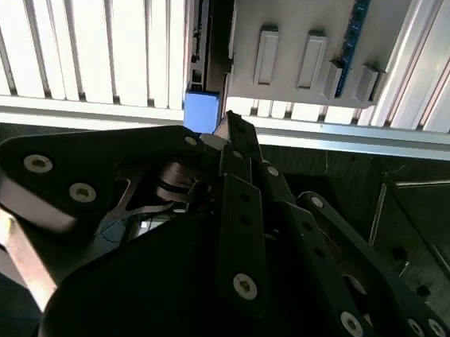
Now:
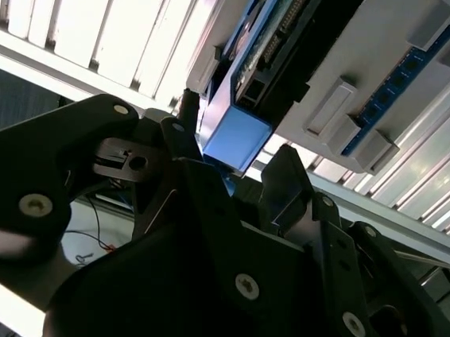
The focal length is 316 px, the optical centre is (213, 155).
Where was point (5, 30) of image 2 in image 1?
[50, 98]
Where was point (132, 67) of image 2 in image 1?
[144, 91]
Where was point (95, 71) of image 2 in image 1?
[119, 104]
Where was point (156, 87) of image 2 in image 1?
[167, 99]
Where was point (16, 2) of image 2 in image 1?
[51, 76]
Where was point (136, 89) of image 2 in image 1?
[153, 106]
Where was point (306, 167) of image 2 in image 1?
[315, 119]
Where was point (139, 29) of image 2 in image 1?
[137, 60]
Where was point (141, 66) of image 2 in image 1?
[150, 87]
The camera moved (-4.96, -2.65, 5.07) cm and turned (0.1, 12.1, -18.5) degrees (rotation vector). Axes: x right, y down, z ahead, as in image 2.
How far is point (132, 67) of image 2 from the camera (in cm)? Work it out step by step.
Same point in image 1: (144, 91)
Lens distortion: small
With the camera's turn undone = (144, 91) rotated by (-0.1, -12.1, 18.5) degrees = (97, 57)
Disparity in x = 97 - 132 = -35 px
Pixels from centre = 97 - 213 = -116 px
Depth = (focal length × move right - pixels from centre × move ahead) / disparity = (316 × (-4.96) - (-116) × 5.07) / (-35) = (-1567.36 - (-588.12)) / (-35) = -979.24 / (-35) = 28.0 cm
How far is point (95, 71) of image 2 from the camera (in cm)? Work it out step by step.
Same point in image 1: (119, 104)
Lens distortion: small
With the camera's turn undone = (119, 104) rotated by (-0.1, -12.1, 18.5) degrees = (65, 59)
Disparity in x = 65 - 95 = -30 px
Pixels from centre = 65 - 213 = -148 px
Depth = (focal length × move right - pixels from centre × move ahead) / disparity = (316 × (-4.96) - (-148) × 5.07) / (-30) = (-1567.36 - (-750.36)) / (-30) = -817 / (-30) = 27.2 cm
